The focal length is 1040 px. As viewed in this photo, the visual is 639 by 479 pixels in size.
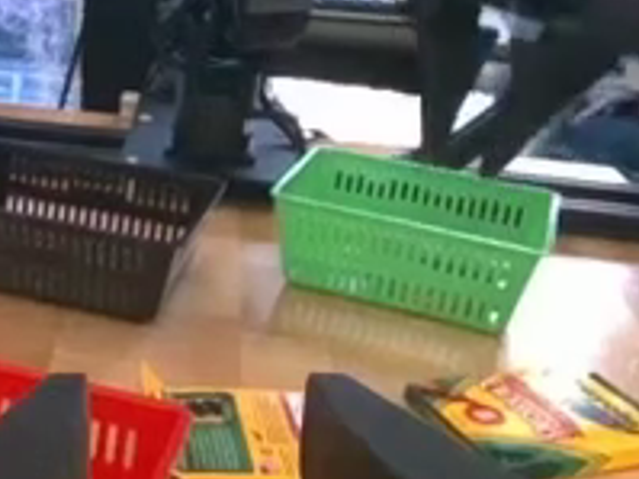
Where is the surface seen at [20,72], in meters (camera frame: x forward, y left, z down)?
(2.963, 0.879, -0.494)

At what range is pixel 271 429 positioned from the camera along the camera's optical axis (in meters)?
0.458

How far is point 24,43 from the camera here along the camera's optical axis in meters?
2.942

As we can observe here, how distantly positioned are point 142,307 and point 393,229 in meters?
0.153

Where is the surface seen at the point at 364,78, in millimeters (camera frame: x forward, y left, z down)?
(1061, -38, -159)

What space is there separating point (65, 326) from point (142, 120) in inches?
12.39

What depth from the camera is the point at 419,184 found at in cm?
69.5

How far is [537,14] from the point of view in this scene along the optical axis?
20.64 inches

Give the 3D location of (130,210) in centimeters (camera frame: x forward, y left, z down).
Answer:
(63.9, 11.9, -1.8)

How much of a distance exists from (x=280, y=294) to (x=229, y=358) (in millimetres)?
93

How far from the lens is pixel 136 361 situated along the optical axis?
51.1 centimetres

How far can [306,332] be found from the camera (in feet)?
1.871

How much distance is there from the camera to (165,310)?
0.565m

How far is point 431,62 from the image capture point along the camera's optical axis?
1.862 ft

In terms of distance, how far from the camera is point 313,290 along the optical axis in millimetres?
621
